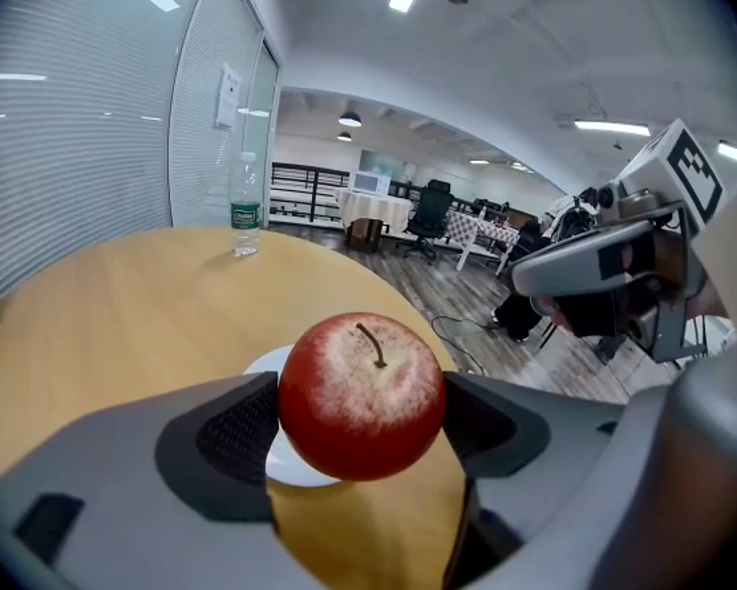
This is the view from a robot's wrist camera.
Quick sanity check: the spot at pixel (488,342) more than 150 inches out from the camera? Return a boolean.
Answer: false
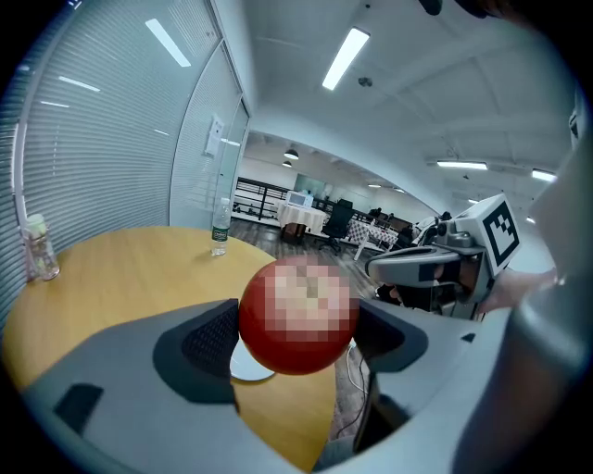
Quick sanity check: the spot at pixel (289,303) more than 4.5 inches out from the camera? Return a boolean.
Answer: false
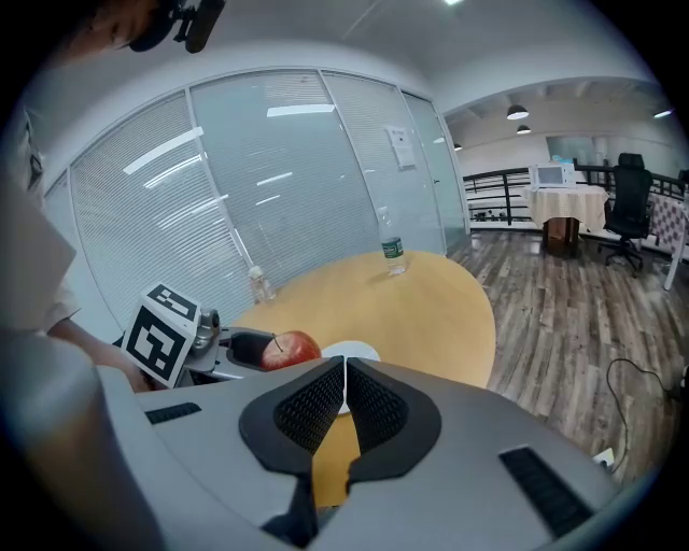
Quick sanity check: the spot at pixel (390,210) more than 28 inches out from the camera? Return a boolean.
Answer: true
